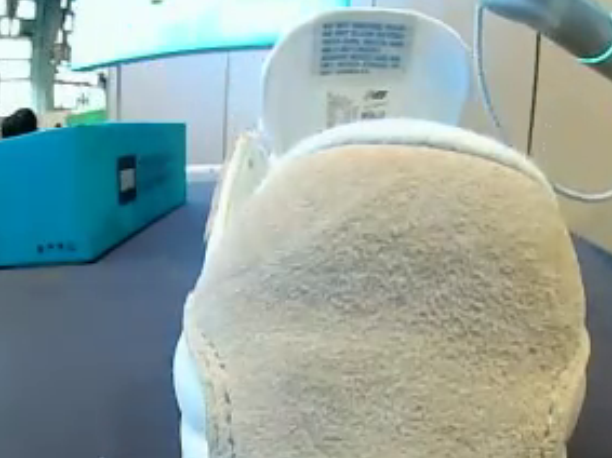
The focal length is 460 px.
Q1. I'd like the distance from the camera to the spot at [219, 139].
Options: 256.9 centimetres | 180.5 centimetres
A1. 256.9 centimetres

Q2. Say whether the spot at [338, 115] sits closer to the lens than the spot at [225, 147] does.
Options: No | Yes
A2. Yes

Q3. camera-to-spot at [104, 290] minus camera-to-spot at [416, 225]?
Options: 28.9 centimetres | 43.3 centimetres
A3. 28.9 centimetres

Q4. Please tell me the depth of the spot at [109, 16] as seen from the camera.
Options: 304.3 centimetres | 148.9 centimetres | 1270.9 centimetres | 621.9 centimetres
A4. 148.9 centimetres

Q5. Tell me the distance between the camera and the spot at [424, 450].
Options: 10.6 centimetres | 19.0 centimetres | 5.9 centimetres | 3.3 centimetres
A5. 5.9 centimetres

